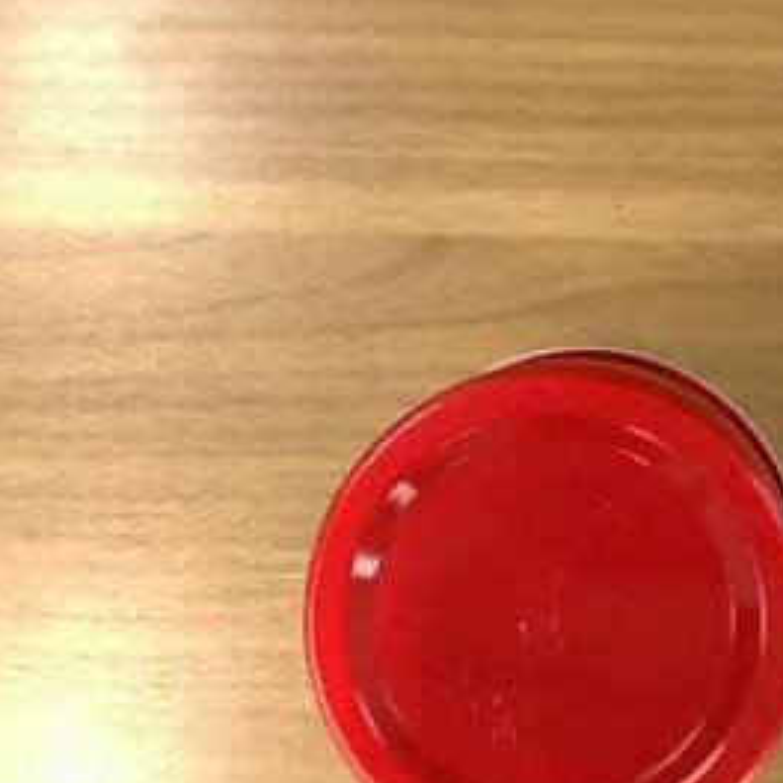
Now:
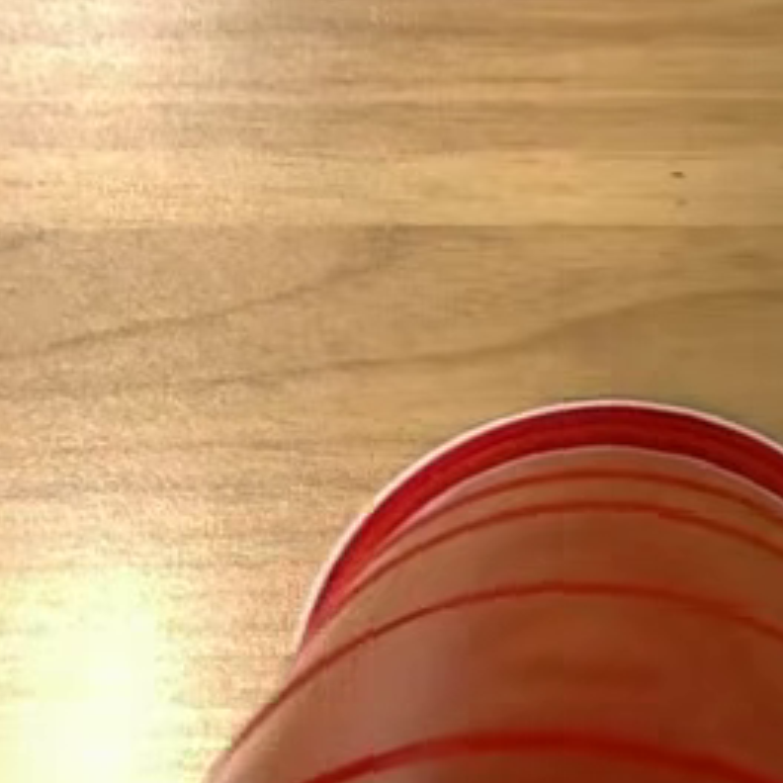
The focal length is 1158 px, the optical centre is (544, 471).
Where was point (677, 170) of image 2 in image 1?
[625, 205]
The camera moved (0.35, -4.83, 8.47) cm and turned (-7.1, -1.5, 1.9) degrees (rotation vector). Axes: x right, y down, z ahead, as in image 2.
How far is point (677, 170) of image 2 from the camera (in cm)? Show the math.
Same point in image 1: (625, 205)
Lens distortion: small
Corrected for the turn = (625, 205) rotated by (7.1, 1.5, -1.9) degrees = (648, 45)
Shift in y = 45 - 170 = -125 px
Pixels from centre = 45 - 471 = -426 px
Depth = (focal length × move down - pixels from centre × move ahead) / shift = (1158 × (-4.83) - (-426) × 8.47) / (-125) = (-5593.14 - (-3608.22)) / (-125) = -1984.92 / (-125) = 15.9 cm
